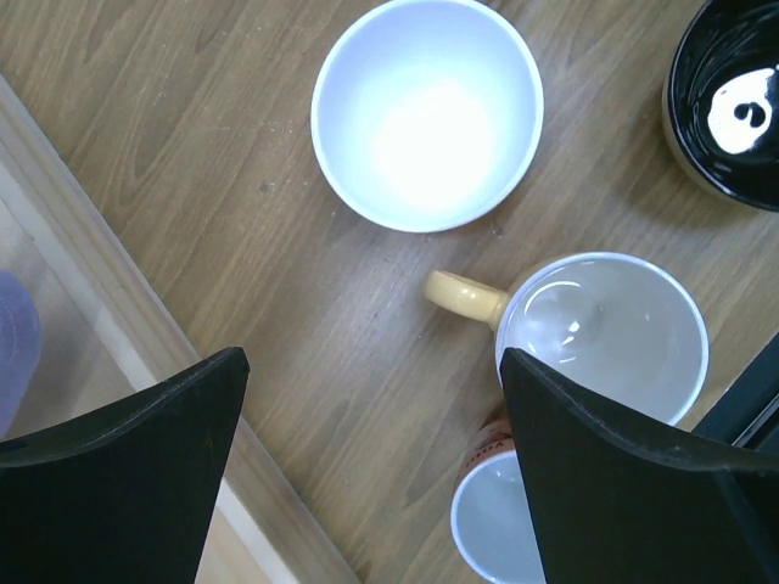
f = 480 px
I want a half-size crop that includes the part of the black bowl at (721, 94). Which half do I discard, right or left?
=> left
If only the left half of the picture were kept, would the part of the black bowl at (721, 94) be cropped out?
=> yes
